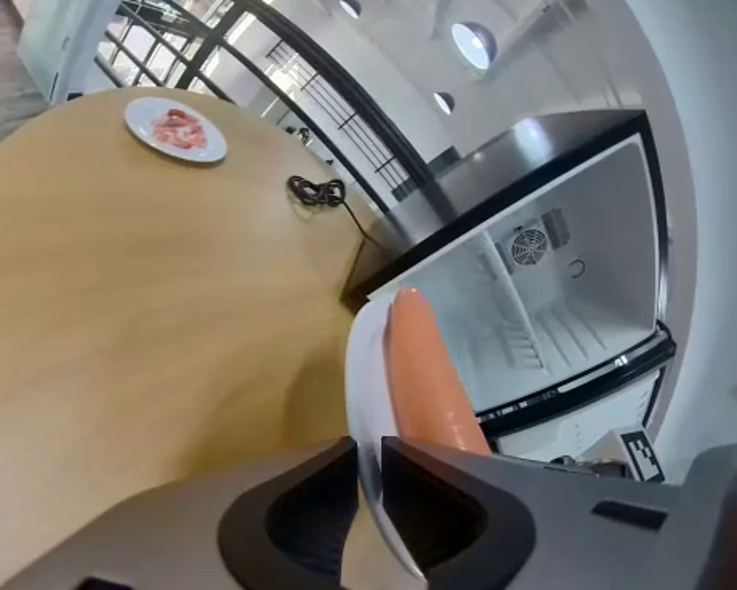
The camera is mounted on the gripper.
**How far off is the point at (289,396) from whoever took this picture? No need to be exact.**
It's roughly 20 centimeters from the lens.

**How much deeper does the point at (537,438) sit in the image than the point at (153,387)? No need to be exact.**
Depth difference is 27 centimeters.

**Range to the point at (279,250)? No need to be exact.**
The point at (279,250) sits about 30 centimeters away.

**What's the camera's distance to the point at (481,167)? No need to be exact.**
Roughly 36 centimeters from the viewpoint.

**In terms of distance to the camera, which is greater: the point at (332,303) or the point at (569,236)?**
The point at (569,236) is further away.

